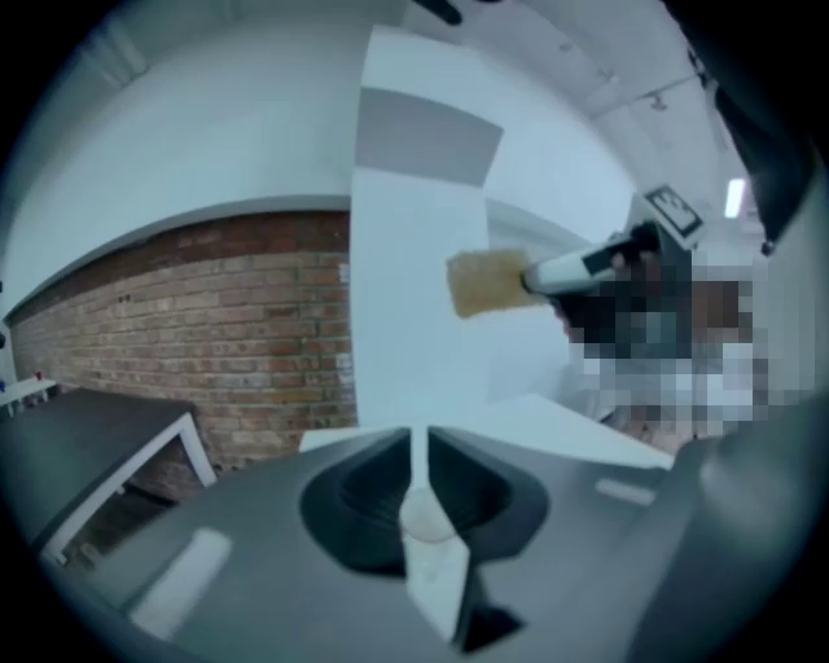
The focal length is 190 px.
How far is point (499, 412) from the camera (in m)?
0.565
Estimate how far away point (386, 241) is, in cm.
47.4
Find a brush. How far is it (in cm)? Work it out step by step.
Pixel: (488, 281)
Endpoints: (486, 250), (498, 310)
Apparent size = √((498 − 486)² + (310 − 250)²) = 61 px
Actual size ≈ 5.5 cm
Distance = focal length × actual size ÷ apparent size = 190 × 5.5 ÷ 61 = 17.1 cm
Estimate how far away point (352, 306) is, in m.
0.469
